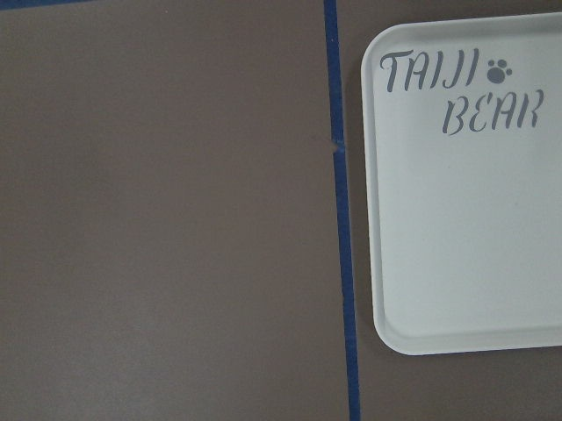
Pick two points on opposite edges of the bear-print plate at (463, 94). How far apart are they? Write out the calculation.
True span ≈ 26.8 cm
Opposite edges: (460, 20), (476, 350)
Apparent span = √((476 - 460)² + (350 - 20)²) = 330 px
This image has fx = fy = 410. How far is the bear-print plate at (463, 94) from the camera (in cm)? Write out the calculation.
Distance = focal length × true span / apparent span = 410 × 26.8 / 330 = 33.3 cm
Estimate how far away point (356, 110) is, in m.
0.33
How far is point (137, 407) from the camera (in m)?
0.37
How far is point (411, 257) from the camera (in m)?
0.34
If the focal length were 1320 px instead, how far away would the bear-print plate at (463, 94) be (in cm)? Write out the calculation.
Distance = focal length × true span / apparent span = 1320 × 26.8 / 330 = 107.2 cm
